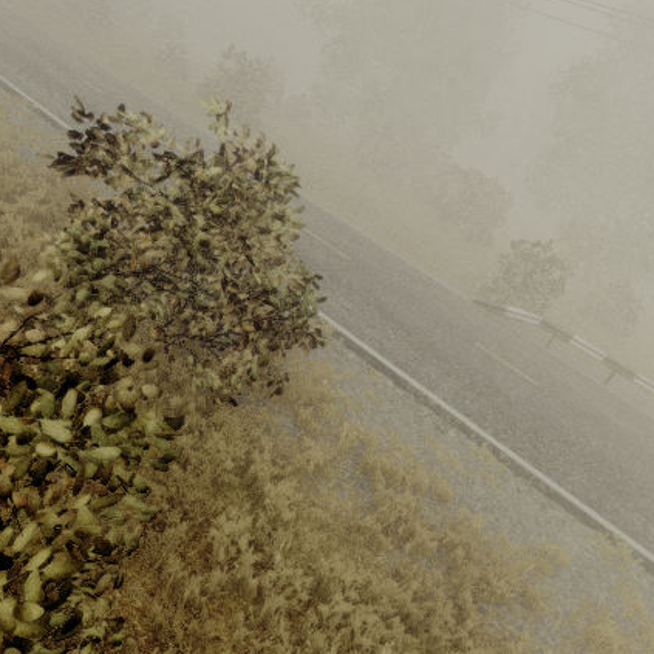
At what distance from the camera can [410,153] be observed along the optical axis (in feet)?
100

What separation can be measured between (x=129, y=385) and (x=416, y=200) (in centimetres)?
2648

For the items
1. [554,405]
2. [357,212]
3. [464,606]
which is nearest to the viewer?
[464,606]

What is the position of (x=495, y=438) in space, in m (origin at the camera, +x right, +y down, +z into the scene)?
(3.13, 2.01, 9.37)

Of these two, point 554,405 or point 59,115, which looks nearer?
point 554,405

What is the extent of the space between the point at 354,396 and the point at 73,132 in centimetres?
587

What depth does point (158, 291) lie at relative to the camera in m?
5.66

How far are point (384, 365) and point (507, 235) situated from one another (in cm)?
2675

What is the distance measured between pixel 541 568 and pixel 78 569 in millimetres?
6878

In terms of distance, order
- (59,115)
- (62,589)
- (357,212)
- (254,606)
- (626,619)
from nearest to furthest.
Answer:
(62,589) < (254,606) < (626,619) < (59,115) < (357,212)

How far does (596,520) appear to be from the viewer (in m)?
8.61

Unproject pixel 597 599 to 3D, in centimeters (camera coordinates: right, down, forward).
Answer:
(377, 373, 724)

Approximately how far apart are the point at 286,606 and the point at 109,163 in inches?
192

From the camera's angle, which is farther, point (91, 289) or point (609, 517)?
point (609, 517)

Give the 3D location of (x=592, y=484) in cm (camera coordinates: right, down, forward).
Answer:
(493, 286, 941)

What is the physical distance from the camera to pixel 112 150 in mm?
5106

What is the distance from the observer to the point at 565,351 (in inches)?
653

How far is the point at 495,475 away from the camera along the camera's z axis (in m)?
8.67

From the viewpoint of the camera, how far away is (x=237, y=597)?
526 centimetres

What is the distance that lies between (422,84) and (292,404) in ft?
81.0

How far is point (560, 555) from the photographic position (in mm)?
7018

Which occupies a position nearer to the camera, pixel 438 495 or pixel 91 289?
pixel 91 289

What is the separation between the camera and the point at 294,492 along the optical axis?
19.8ft
